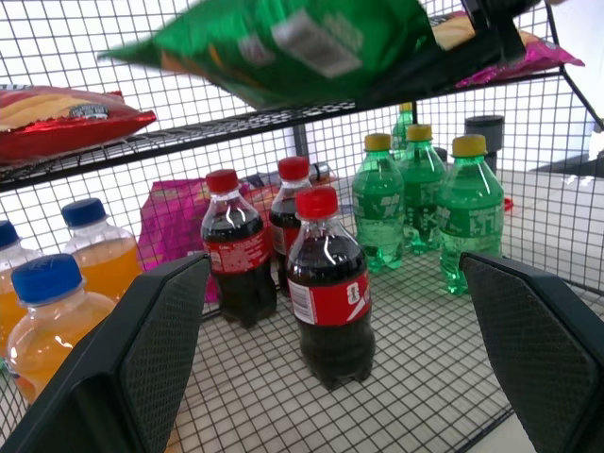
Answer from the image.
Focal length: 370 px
> What distance separates the surface at [256, 100] from the camera? No need to be exact.
215 mm
> quick q: the surface at [511, 211] farther from cam than the surface at [578, 302]?
yes
> What's the z-distance of the surface at [499, 51] from the camera? No need to be exact.
179 mm
> The surface at [148, 257] is how far from the camera? No need to be exact.
433 mm
> Checking: how far is the surface at [205, 372] from my camera right now? No need to be exact.
323 mm
> Distance of the surface at [72, 97] from the lens? No need to be exact.
171 mm
> I'd like to know the distance between the surface at [256, 100] and the surface at [499, 51]. No need to be exact.
130 mm
